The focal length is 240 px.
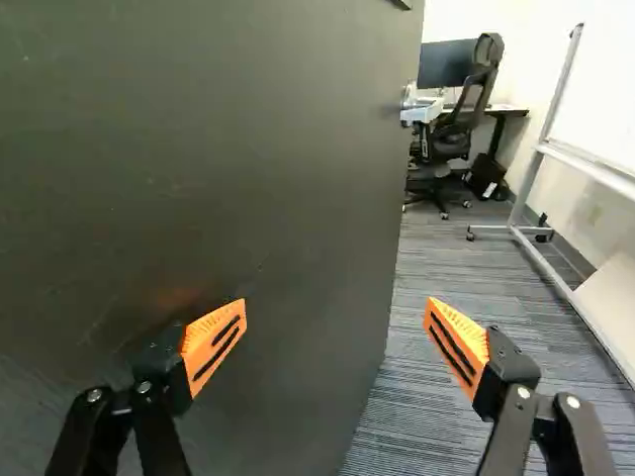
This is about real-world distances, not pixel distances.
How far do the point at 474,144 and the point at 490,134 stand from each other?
6.53 inches

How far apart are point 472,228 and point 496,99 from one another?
1674 millimetres

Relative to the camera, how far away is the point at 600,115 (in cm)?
99.7

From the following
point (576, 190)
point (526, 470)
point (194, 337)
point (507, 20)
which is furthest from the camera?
point (507, 20)

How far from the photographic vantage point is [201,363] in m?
0.13

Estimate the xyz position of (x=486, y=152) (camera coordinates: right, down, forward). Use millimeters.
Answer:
(1902, -965, 2655)

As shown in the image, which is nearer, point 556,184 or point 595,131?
point 595,131

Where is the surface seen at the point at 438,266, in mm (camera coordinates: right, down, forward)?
(806, 188, 1559)

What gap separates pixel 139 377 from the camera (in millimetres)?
107

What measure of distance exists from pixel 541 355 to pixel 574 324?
0.31m

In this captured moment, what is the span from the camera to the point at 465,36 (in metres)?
2.29

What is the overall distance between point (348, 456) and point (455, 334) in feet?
3.12

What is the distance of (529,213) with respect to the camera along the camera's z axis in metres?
1.94

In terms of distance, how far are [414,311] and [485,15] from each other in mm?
2807

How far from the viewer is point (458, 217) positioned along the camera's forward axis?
2083 millimetres

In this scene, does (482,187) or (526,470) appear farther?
(482,187)

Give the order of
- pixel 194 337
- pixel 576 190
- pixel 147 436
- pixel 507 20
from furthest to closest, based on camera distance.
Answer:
pixel 507 20, pixel 576 190, pixel 194 337, pixel 147 436

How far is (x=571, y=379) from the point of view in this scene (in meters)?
0.88

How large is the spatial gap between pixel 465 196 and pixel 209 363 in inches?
112.20

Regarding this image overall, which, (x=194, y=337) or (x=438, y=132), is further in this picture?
(x=438, y=132)

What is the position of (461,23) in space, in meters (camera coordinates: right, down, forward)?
(1.352, -2.010, 2.255)

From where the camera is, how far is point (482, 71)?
63.46 inches

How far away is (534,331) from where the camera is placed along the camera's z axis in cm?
108.2
